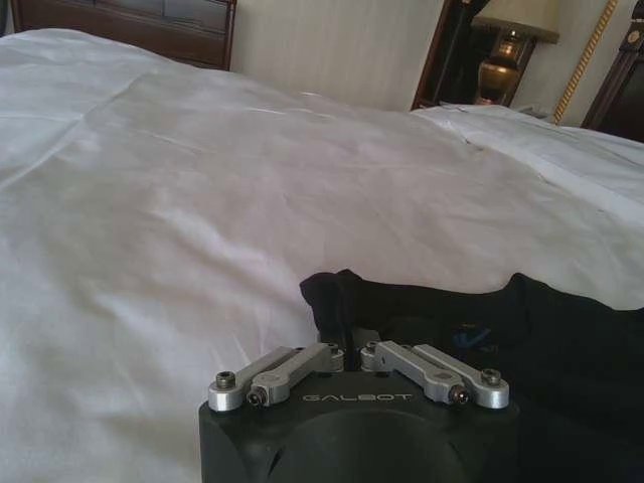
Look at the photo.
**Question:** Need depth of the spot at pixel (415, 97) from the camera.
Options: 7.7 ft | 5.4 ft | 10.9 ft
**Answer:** 10.9 ft

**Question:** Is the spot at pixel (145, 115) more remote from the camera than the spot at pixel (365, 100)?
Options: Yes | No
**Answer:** No

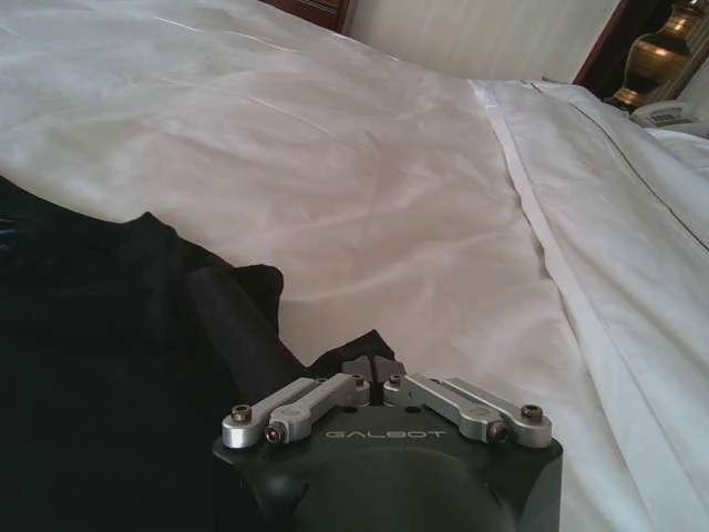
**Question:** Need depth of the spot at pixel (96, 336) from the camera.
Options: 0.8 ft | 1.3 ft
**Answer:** 0.8 ft

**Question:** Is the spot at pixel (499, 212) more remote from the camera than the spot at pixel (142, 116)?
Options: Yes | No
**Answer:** Yes

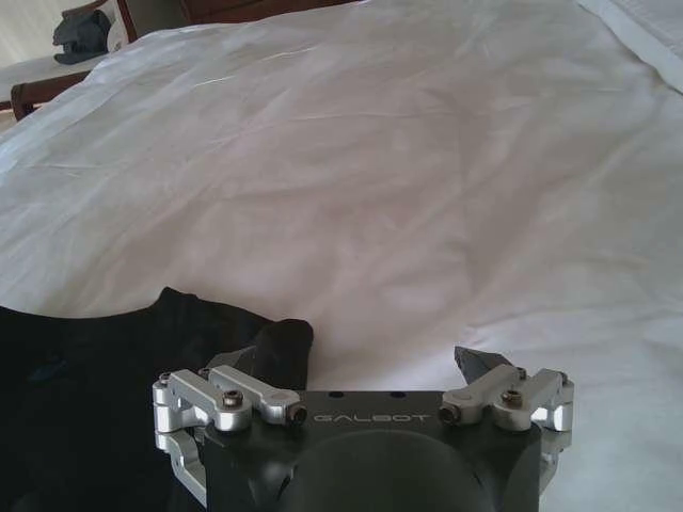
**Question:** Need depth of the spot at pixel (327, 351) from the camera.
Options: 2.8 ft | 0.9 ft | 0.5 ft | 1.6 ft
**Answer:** 0.9 ft

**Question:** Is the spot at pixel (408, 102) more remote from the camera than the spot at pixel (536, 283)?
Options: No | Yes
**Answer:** Yes

